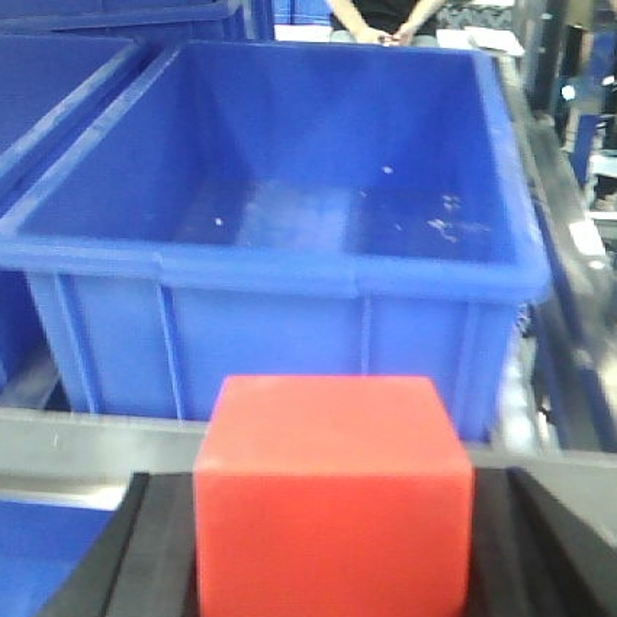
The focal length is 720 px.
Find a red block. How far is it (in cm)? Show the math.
Position in the image: (334, 479)
Edges: (198, 537), (469, 537)
Size in the image = 469 - 198 = 271 px
Physical size ≈ 3.2 cm
Depth = focal length · physical size / size in the image = 720 · 3.2 / 271 = 8.5 cm
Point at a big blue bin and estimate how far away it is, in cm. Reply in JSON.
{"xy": [276, 206], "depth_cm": 86.3}
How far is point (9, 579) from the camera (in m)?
0.924
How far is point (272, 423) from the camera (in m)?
0.096
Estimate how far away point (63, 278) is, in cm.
47.7
